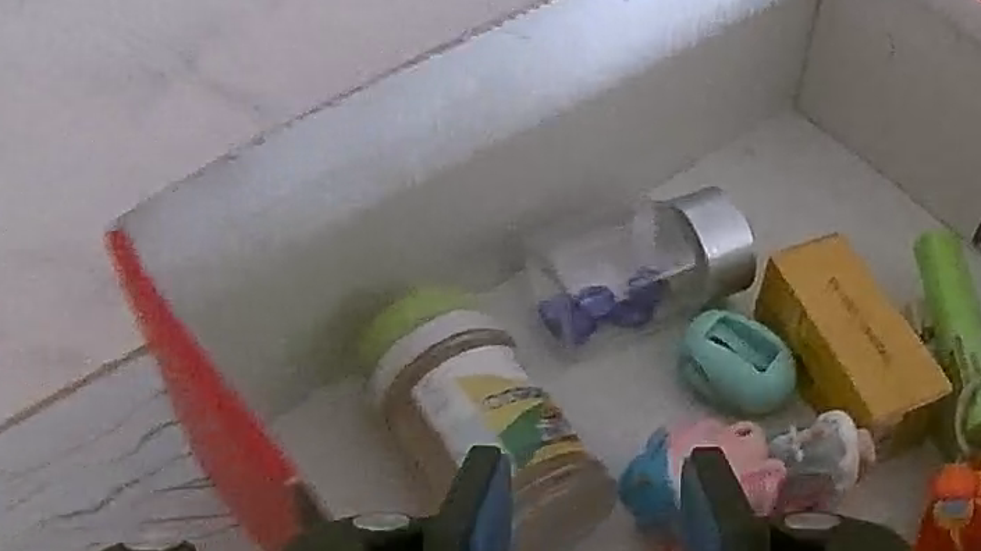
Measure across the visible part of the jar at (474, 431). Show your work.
Real span: about 4.2 cm
Edge pixels: (417, 472), (539, 386)
Span in pixels = sqrt((539 - 417)^2 + (472 - 386)^2) = 149 px
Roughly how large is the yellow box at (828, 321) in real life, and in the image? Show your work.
Real span: about 7.4 cm
Edge pixels: (777, 253), (913, 436)
Span in pixels = sqrt((913 - 777)^2 + (436 - 253)^2) = 228 px
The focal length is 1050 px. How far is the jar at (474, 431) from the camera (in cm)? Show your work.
Depth = focal length * real span / span in pixels = 1050 * 4.2 / 149 = 29.6 cm
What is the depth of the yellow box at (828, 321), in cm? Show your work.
Depth = focal length * real span / span in pixels = 1050 * 7.4 / 228 = 34.1 cm
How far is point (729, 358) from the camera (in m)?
0.32
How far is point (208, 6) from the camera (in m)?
0.47
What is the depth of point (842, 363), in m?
0.31
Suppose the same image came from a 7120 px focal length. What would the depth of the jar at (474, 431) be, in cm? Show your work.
Depth = focal length * real span / span in pixels = 7120 * 4.2 / 149 = 200.7 cm
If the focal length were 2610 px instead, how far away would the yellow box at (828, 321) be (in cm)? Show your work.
Depth = focal length * real span / span in pixels = 2610 * 7.4 / 228 = 84.7 cm
